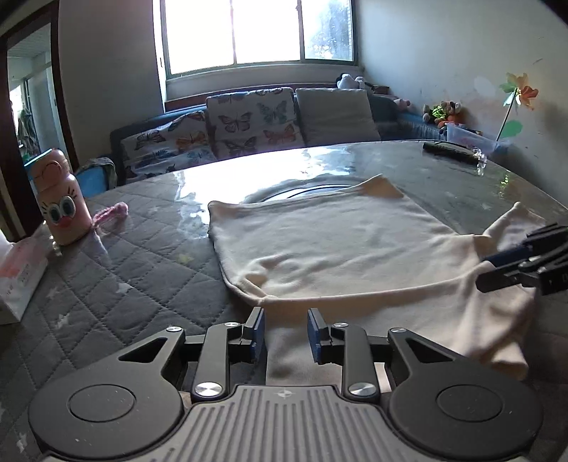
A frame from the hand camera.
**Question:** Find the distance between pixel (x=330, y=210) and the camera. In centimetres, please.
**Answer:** 35.1 cm

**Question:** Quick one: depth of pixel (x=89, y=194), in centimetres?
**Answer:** 104.8 cm

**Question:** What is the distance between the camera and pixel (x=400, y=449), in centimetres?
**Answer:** 3.9 cm

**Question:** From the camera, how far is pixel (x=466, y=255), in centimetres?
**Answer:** 24.4 cm

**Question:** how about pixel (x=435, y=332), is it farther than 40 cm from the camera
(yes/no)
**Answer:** No

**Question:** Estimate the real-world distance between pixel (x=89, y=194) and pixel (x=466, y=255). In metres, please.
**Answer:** 1.471 m

